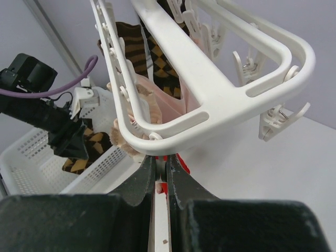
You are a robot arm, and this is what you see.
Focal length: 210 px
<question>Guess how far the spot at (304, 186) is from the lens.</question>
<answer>Roughly 0.465 m.</answer>
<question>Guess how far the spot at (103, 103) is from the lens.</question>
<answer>Roughly 0.708 m.</answer>
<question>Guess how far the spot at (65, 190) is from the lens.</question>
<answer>Roughly 0.463 m.</answer>
